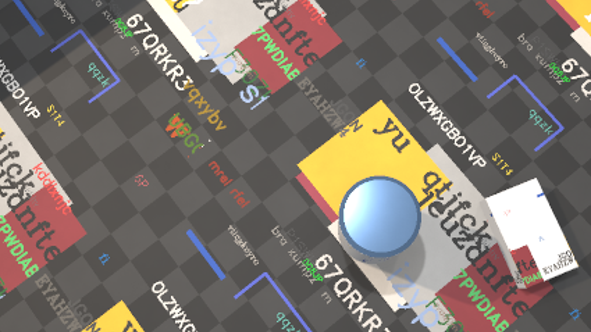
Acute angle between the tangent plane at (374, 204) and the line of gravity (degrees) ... 90°
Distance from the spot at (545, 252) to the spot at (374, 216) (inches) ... 8 inches
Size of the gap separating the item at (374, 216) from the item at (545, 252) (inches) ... 3 inches
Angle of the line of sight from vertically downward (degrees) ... 12°
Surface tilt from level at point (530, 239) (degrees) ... 0°
